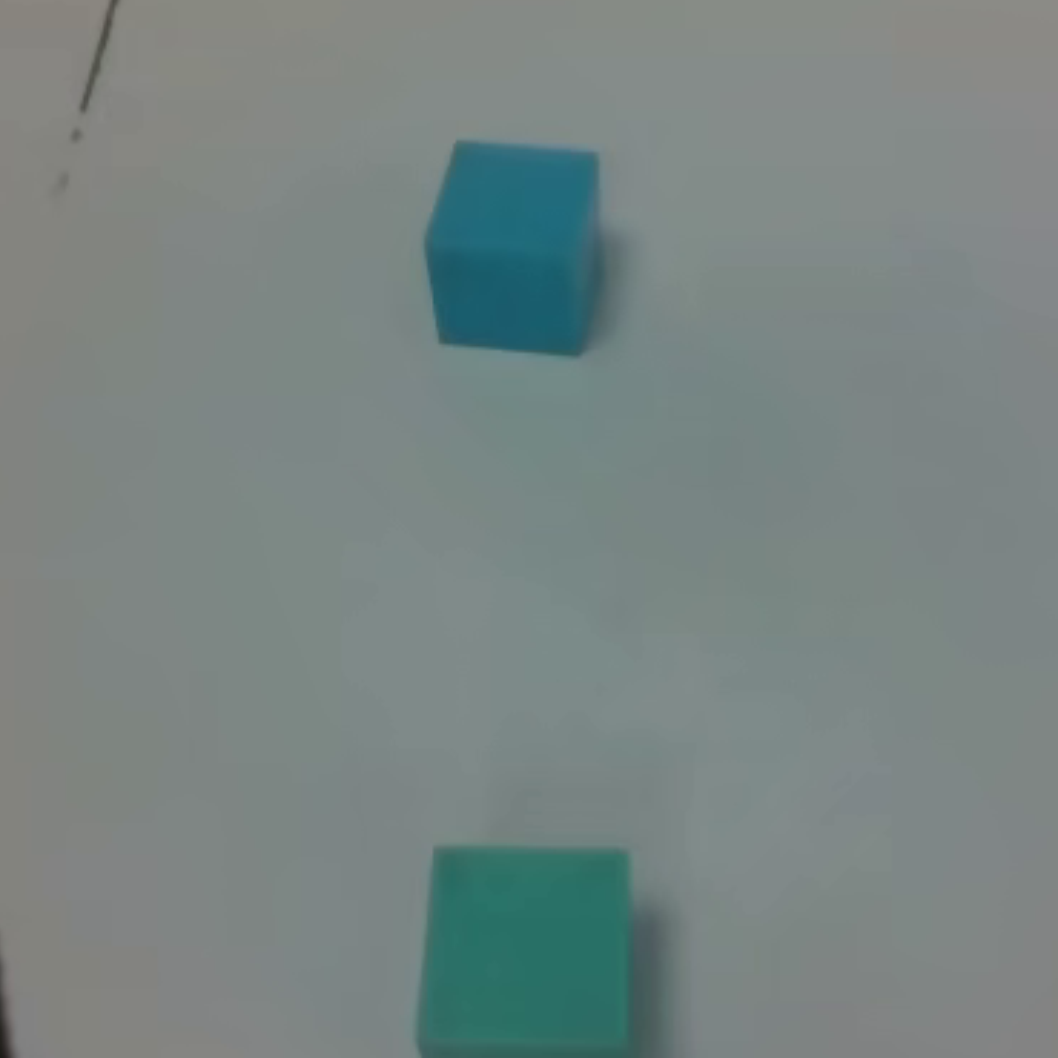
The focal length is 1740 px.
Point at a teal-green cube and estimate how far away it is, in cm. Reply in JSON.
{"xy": [529, 956], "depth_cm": 31.6}
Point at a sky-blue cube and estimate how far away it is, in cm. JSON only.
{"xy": [514, 230], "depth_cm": 42.9}
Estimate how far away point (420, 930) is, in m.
0.356
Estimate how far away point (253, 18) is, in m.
0.542
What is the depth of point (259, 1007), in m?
0.346
